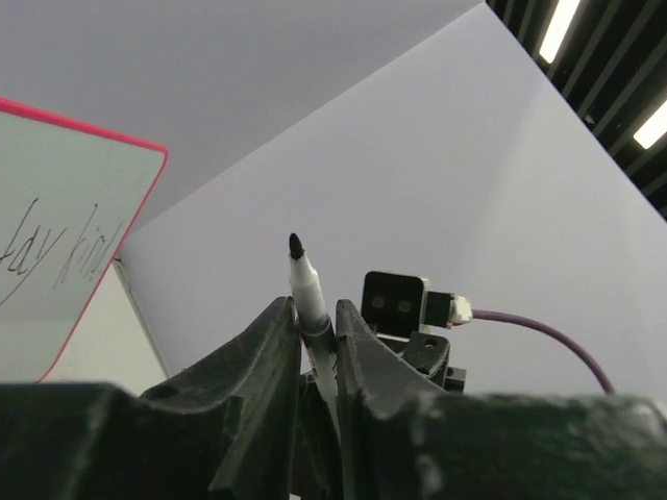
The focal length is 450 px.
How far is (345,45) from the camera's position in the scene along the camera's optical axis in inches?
33.22

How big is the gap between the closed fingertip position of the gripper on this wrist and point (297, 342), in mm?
21

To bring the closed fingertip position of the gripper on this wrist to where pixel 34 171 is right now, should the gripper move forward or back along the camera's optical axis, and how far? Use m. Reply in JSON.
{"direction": "forward", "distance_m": 0.122}

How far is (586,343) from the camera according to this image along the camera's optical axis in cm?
75.3

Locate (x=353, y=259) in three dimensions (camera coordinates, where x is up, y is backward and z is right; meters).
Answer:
(-0.019, -0.867, 0.039)

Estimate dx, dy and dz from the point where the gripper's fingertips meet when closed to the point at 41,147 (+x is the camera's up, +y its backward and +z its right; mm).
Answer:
(80, -115, -167)

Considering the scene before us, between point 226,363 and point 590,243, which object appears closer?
point 226,363

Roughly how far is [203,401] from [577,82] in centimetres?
289.0

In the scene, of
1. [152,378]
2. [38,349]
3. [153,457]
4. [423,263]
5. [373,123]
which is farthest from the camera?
[373,123]

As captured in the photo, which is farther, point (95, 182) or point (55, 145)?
point (95, 182)

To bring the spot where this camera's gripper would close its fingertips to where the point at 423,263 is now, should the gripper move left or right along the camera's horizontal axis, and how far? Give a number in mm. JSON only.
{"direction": "right", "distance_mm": 174}

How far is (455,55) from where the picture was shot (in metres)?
0.937

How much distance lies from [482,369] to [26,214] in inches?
28.01

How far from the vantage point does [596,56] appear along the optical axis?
7.415ft

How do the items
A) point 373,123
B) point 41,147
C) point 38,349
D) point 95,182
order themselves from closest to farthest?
point 41,147 → point 95,182 → point 38,349 → point 373,123

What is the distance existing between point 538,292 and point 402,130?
15.91 inches

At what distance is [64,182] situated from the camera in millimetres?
311

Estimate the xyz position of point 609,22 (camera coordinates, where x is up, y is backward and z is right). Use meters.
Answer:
(1.053, -2.085, 1.276)

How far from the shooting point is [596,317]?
76.1 centimetres

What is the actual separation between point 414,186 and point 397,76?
25.3cm

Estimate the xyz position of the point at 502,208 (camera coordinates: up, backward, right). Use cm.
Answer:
(7.6, -83.8, 31.4)

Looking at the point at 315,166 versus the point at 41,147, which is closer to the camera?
the point at 41,147

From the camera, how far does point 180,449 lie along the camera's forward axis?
0.157 ft

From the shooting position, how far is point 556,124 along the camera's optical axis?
861mm

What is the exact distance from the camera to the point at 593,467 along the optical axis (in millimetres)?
30

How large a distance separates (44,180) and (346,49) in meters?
0.691

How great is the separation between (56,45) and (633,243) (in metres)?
0.929
